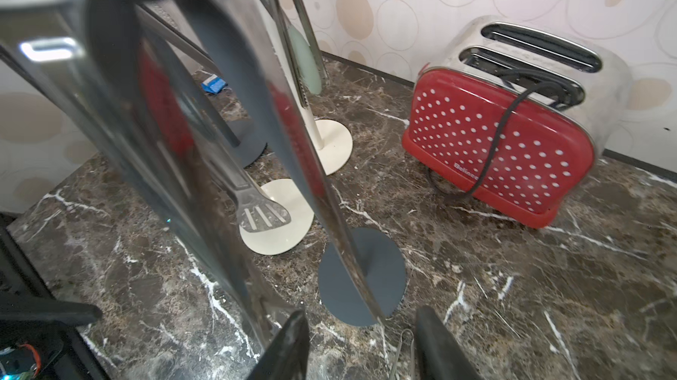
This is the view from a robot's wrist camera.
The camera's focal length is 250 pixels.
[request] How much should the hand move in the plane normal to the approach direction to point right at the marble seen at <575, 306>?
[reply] right: 298 mm / down: 222 mm
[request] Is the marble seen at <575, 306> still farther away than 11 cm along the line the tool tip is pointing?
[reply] yes
